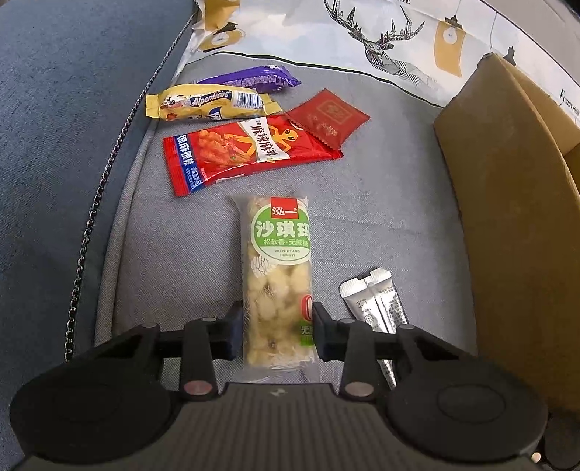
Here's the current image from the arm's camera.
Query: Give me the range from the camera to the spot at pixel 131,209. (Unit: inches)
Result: 7.3 inches or so.
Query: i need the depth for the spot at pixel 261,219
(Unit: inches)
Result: It's about 6.3 inches away.
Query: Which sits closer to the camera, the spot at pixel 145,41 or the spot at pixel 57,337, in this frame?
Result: The spot at pixel 57,337 is closest.
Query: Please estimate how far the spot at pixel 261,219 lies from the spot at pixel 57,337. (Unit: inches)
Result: The distance is about 5.4 inches.
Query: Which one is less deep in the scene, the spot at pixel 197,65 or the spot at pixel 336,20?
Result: The spot at pixel 197,65, it seems.
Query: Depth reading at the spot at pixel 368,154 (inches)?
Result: Its depth is about 9.6 inches.
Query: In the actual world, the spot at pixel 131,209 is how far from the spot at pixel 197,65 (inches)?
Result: About 7.8 inches.
